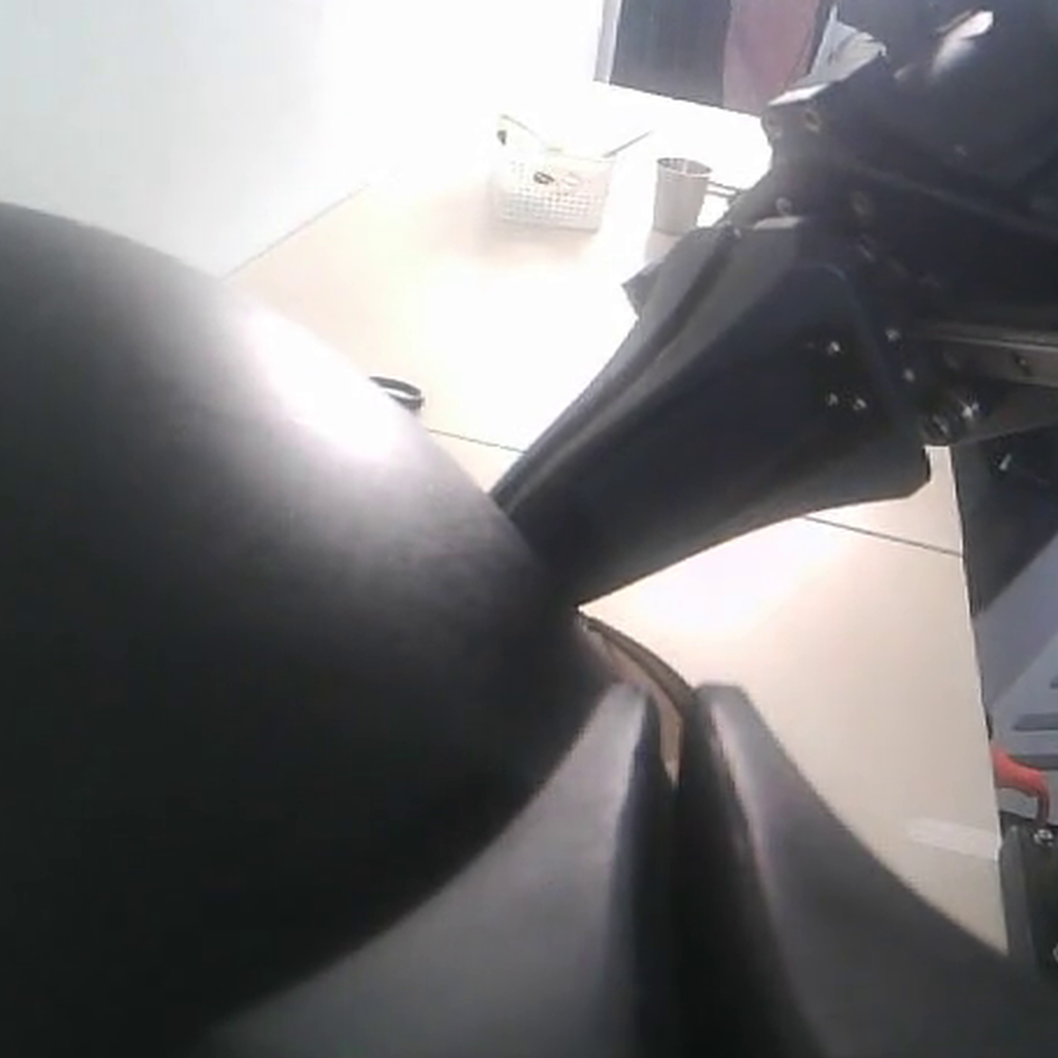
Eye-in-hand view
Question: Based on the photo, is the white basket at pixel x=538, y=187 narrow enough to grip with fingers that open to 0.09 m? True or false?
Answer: True

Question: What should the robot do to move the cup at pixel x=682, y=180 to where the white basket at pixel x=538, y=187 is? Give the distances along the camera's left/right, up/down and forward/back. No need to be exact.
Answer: 0.15 m to the left / 0.02 m down / 0.03 m back

